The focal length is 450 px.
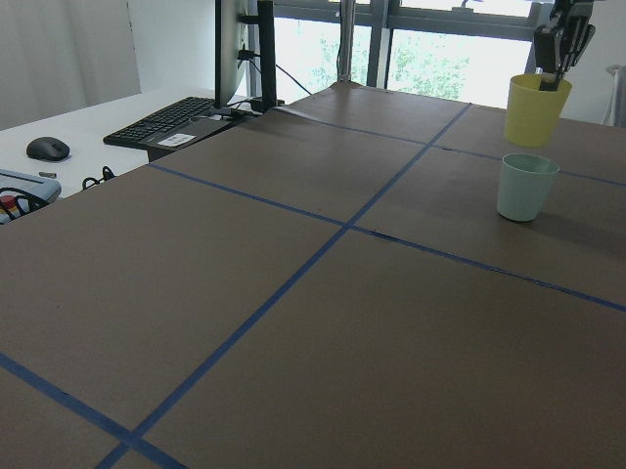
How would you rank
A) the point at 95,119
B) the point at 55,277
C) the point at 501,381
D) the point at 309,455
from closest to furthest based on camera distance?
the point at 309,455 → the point at 501,381 → the point at 55,277 → the point at 95,119

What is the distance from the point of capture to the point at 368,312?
19.43 inches

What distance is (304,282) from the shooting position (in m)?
0.533

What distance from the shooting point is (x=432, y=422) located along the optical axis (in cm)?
37.8

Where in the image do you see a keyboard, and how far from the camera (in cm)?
[165,122], 120.9 cm

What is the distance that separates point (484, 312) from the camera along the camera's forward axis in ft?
1.644

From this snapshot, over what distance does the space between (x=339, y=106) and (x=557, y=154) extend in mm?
515

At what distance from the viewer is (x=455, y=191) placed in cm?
76.3

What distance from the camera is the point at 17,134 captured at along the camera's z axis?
116.2cm

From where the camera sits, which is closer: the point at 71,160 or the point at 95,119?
the point at 71,160

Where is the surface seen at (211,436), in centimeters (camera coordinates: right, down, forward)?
(-8.0, 15.8, 35.9)

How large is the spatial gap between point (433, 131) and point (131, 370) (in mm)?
831

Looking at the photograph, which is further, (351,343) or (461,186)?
(461,186)

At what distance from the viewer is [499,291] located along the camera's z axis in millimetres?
533

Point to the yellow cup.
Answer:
(535, 107)

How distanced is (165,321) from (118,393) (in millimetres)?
92

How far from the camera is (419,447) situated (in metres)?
0.358

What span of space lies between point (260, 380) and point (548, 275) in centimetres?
38.3

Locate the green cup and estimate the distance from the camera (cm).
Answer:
[525,186], 64.3 cm

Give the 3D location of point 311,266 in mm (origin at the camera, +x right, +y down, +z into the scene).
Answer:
(-2, 37, 563)
